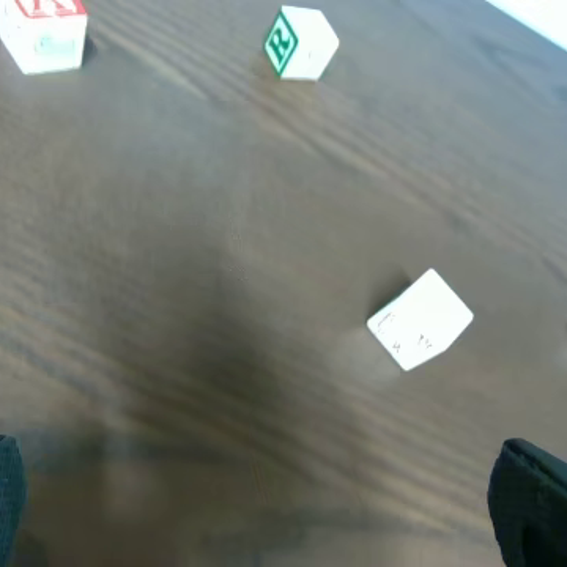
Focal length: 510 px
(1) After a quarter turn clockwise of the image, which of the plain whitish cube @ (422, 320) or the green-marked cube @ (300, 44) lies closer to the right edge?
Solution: the green-marked cube
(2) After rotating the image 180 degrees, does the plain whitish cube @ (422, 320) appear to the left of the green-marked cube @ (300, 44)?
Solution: yes
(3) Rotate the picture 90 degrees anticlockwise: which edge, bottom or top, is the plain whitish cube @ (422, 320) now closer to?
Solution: top
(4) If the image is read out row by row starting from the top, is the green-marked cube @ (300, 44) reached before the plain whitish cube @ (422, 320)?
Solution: yes
